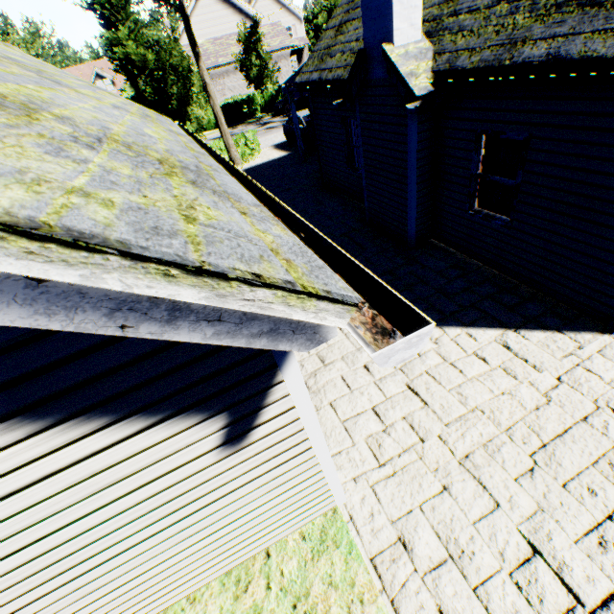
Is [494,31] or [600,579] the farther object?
[494,31]

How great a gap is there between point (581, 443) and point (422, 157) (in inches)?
219

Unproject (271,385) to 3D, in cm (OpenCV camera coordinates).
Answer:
(-25, 54, 212)

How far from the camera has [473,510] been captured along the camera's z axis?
3404mm

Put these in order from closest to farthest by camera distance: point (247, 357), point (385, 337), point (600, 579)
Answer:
point (385, 337)
point (247, 357)
point (600, 579)

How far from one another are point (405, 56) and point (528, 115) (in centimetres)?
245

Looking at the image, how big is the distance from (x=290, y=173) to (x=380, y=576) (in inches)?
581

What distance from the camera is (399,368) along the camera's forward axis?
16.4 feet

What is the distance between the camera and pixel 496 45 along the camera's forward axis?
4.58m

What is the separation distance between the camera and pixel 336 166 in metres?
10.8

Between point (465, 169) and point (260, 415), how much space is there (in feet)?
20.1

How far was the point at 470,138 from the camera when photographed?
5.59m

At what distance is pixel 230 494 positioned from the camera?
2645 millimetres

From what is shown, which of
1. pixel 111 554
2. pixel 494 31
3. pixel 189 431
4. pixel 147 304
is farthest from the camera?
pixel 494 31

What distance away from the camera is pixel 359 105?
718cm

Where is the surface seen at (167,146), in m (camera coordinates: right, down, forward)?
(-1.31, -1.51, 2.89)

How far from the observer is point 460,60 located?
5016 mm

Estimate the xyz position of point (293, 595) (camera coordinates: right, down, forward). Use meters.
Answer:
(-0.14, 3.00, 3.19)

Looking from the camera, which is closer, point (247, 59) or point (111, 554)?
point (111, 554)

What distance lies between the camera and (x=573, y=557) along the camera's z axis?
297 centimetres

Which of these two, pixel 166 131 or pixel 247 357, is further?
pixel 166 131

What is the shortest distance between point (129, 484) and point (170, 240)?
6.58 ft

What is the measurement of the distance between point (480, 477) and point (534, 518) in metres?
0.57
